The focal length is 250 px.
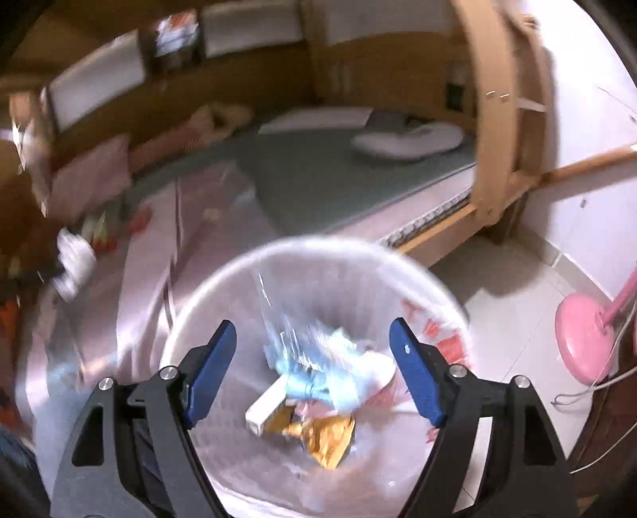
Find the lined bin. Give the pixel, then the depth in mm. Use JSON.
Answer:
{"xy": [418, 279], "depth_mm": 217}

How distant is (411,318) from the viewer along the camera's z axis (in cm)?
23.6

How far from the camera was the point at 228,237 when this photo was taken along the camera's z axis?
424 millimetres

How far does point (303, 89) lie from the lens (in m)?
1.446

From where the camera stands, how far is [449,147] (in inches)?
23.78

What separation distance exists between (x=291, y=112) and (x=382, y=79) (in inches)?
23.32

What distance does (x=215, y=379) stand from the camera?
0.086m

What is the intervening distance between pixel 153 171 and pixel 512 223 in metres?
1.625

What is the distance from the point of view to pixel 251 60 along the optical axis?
1.165 metres

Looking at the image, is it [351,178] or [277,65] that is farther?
[277,65]

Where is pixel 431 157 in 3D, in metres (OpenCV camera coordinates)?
(0.330, -0.289, 0.601)

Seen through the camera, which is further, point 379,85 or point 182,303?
point 379,85

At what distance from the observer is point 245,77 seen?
1.220 m

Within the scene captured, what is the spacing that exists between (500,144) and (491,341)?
1.739 feet

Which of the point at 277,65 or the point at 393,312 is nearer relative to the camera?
the point at 393,312

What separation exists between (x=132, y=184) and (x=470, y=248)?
1.449 m

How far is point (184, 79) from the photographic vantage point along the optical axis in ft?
3.409

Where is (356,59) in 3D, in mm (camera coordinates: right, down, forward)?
(236, -1145, 1042)
